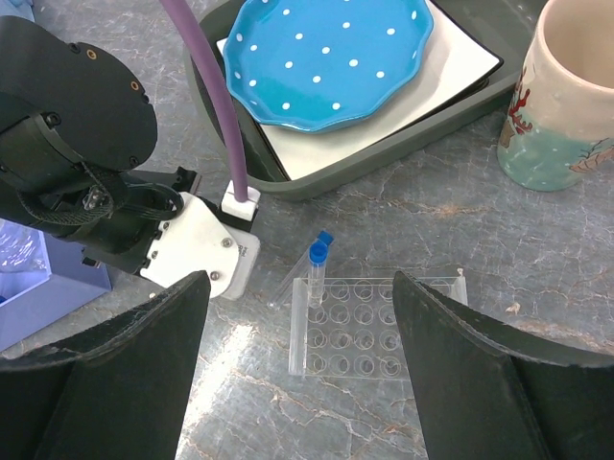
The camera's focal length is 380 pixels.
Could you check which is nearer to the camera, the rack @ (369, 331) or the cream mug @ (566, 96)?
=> The cream mug is nearer.
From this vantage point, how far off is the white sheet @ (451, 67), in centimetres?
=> I'd estimate 33.6 cm.
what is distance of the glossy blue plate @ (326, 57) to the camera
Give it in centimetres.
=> The camera is 35.7 cm from the glossy blue plate @ (326, 57).
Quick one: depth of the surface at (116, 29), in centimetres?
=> Around 52.7 cm.
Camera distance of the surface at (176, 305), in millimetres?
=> About 110 mm from the camera.
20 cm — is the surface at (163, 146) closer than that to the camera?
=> No
